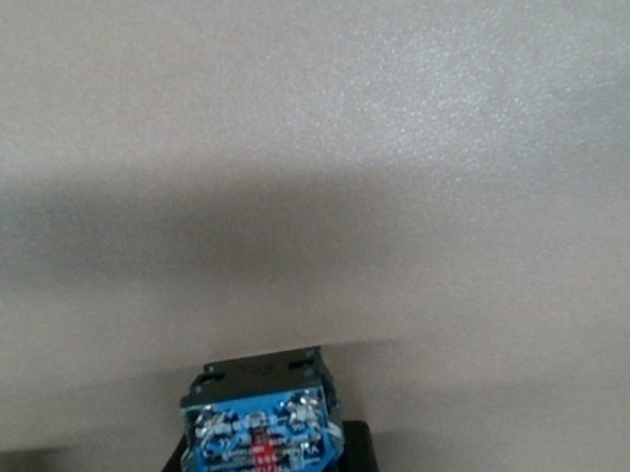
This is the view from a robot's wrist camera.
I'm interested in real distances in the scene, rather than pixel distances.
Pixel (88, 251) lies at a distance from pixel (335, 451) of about 8 cm.
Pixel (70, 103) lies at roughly 14 cm from the camera.
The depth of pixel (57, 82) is 14 cm.
